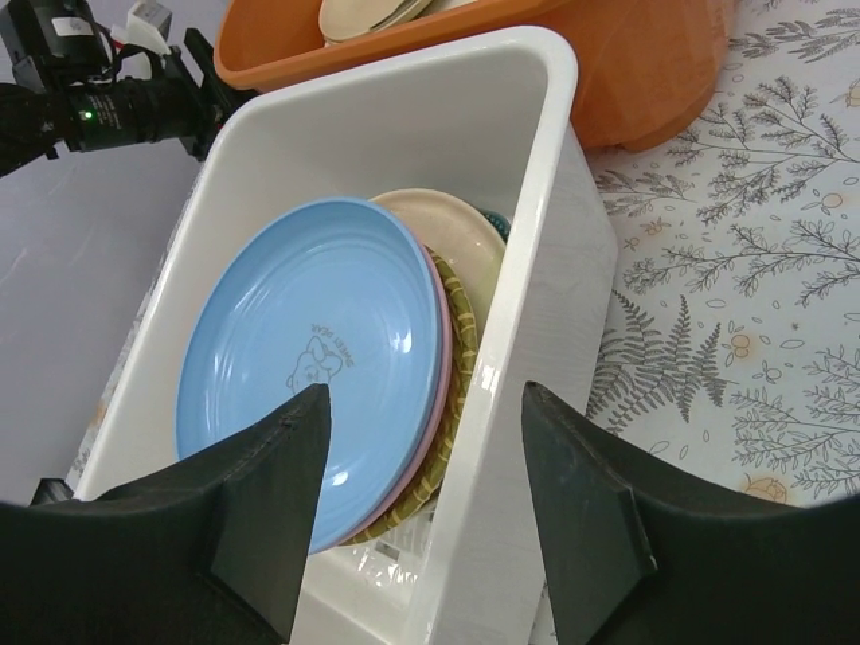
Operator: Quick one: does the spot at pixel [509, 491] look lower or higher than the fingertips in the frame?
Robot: lower
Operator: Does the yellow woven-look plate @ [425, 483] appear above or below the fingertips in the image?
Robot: below
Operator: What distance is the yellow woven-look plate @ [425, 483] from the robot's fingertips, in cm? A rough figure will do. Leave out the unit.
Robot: 11
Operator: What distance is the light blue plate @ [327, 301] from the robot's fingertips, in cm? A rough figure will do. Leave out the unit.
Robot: 18
